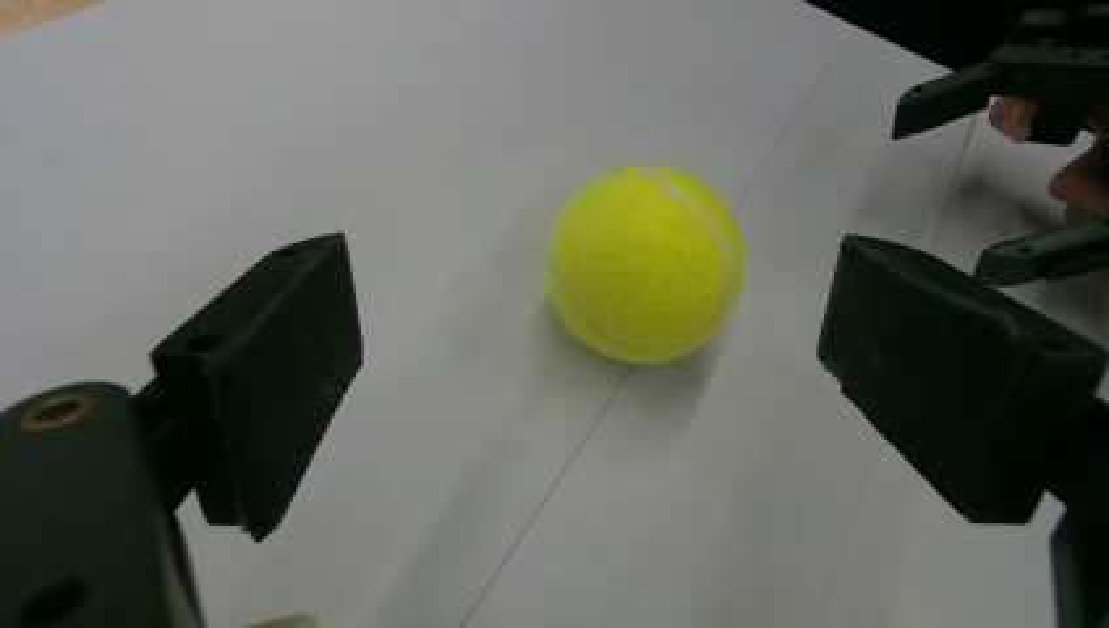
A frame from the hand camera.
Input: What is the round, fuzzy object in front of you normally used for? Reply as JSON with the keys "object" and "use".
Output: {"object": "tennis ball", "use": "playing tennis"}
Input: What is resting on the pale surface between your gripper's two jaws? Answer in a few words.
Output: A yellow tennis ball
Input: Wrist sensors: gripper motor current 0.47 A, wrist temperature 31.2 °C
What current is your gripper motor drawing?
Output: 0.47 A
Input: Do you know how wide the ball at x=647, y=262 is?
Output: 2.5 in
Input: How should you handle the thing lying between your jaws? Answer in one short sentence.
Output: Close both jaws evenly around its middle with a gentle, steady grip so it doesn't roll away.
